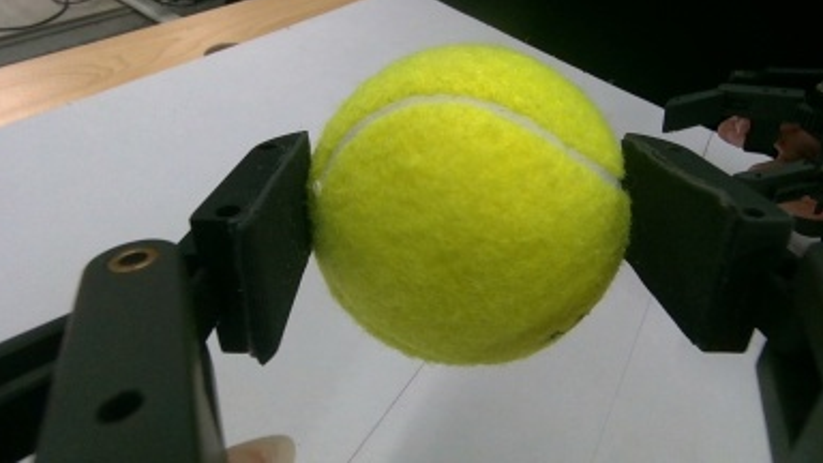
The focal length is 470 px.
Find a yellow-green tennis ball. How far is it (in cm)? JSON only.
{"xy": [470, 206], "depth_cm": 7.1}
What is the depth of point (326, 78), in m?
0.403
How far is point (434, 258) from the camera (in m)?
0.075
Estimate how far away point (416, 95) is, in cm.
7.6
